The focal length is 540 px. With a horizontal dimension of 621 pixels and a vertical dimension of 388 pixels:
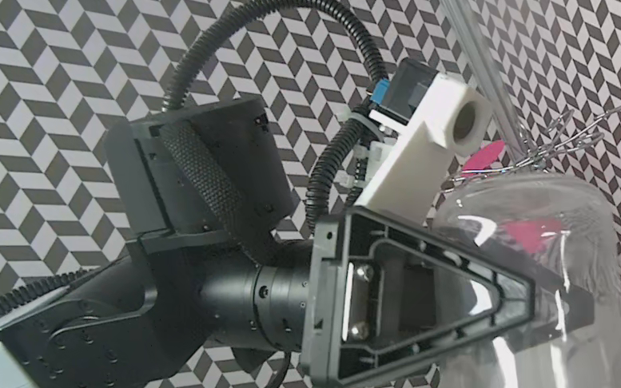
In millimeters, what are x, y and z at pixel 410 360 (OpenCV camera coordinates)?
(38, 60, 204)

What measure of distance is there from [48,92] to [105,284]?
0.490 meters

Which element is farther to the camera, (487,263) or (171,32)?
(171,32)

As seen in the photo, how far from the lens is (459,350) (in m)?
0.195

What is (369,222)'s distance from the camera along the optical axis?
0.744 feet

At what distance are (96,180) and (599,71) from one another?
621mm

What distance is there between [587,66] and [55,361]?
0.605 meters

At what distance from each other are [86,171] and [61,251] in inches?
3.53

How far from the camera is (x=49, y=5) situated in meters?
0.738

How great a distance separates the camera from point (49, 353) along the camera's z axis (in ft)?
1.031

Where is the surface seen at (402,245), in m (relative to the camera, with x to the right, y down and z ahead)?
(0.038, 0.020, 0.219)

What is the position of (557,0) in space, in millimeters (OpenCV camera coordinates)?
(307, -233, 627)

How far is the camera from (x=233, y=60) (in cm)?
79.2

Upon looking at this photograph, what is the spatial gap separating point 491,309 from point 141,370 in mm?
185

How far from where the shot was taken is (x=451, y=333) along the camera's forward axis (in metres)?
0.193

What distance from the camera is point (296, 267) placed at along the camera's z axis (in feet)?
0.878

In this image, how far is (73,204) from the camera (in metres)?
0.756

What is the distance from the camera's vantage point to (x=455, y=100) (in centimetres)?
25.9

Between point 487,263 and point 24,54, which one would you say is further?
point 24,54

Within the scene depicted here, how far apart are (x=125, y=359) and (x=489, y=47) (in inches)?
26.90

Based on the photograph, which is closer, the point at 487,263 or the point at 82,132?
the point at 487,263
